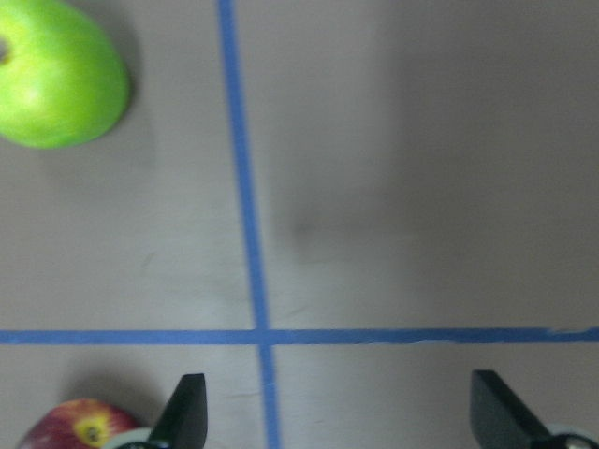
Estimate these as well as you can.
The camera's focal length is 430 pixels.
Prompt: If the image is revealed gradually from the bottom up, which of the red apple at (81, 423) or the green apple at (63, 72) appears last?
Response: the green apple

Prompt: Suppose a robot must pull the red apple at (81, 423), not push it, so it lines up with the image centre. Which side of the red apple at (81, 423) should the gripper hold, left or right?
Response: right

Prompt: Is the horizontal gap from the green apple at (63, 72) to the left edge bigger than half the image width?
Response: no

